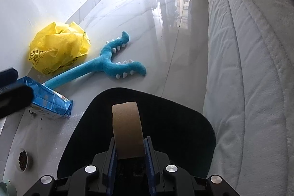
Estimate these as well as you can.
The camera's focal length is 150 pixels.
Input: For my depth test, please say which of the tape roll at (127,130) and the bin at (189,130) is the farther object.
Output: The bin
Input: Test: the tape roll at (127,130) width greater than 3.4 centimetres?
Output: No
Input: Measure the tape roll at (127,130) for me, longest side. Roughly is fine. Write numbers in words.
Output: Four centimetres
